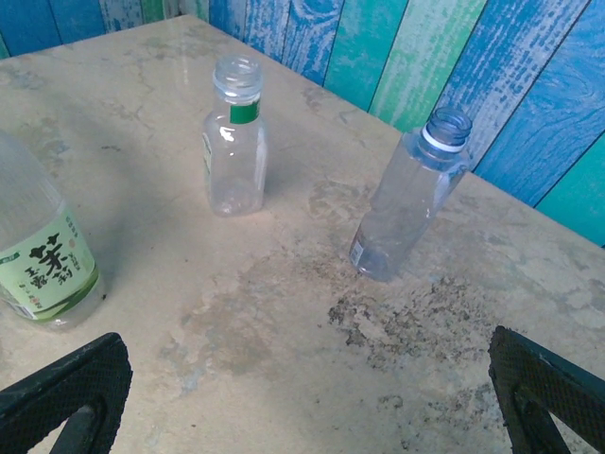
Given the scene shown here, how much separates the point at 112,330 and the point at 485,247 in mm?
403

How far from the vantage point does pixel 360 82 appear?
0.589 metres

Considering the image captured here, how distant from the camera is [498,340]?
0.090 metres

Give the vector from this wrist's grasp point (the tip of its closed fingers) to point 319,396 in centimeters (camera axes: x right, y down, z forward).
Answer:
(1.3, 10.7, 20.4)

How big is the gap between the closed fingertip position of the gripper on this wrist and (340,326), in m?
0.256

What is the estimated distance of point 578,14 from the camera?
0.389 metres

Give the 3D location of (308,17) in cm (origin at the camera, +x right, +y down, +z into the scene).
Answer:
(1.0, -33.1, 58.8)

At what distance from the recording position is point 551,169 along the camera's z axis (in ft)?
1.570

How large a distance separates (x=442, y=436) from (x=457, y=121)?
24.5 cm

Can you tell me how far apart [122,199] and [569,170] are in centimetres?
53.9

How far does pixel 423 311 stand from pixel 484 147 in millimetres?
283

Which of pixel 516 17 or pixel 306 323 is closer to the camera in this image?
pixel 306 323

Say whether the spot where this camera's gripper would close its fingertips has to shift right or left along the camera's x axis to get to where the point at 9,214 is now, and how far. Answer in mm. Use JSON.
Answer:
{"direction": "left", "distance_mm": 167}

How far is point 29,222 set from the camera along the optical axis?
0.720 feet

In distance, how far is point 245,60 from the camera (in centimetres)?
31.3

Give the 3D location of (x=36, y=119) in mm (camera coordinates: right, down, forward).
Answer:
(-331, -131, 456)

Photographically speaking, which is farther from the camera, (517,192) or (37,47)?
(37,47)

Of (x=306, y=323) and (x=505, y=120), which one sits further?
(x=505, y=120)

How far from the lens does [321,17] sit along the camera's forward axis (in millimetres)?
575

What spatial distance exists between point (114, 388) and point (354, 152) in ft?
1.518

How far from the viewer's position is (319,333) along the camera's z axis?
0.335 meters

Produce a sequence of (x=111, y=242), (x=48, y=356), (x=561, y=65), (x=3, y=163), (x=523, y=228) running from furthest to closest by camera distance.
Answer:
1. (x=523, y=228)
2. (x=561, y=65)
3. (x=111, y=242)
4. (x=48, y=356)
5. (x=3, y=163)

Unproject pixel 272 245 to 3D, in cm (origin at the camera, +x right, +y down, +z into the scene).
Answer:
(-3.1, 2.2, 39.0)

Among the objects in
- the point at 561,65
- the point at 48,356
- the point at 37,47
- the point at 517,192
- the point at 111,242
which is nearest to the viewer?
the point at 48,356

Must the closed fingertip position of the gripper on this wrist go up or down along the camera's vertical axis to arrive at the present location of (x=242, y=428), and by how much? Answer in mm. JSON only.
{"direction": "down", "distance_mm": 120}

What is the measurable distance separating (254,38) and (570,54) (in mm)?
495

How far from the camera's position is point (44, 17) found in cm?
59.2
